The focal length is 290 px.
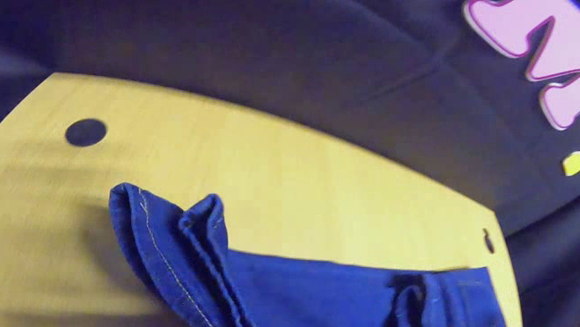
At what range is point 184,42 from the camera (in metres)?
0.327

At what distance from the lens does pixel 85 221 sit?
0.769ft

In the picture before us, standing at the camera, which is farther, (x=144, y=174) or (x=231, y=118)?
(x=231, y=118)

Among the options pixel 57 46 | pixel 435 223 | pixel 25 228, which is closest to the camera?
pixel 25 228

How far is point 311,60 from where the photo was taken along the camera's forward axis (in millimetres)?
352

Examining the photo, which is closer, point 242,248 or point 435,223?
point 242,248

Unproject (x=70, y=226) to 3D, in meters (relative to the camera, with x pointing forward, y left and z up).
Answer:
(0.222, 0.224, -0.060)

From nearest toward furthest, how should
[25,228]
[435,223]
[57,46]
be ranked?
[25,228] → [57,46] → [435,223]

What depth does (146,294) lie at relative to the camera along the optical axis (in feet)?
0.695

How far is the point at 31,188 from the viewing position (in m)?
0.227

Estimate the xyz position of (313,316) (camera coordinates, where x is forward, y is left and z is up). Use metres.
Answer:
(0.245, -0.028, -0.170)

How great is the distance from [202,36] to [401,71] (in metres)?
0.253

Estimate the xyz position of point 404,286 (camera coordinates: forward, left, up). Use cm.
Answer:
(31.7, -15.5, -16.9)

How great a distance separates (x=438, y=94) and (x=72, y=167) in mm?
494

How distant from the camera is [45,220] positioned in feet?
0.699

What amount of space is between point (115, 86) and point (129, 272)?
0.338 m

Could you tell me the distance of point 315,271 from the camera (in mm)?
286

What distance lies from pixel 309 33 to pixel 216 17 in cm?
10.7

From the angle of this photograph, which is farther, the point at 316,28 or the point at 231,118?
the point at 231,118

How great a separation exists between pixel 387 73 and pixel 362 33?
7.8cm

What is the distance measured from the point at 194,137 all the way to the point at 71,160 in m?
0.168

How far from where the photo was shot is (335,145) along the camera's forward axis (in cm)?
50.3

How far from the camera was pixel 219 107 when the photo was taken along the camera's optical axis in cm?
44.2
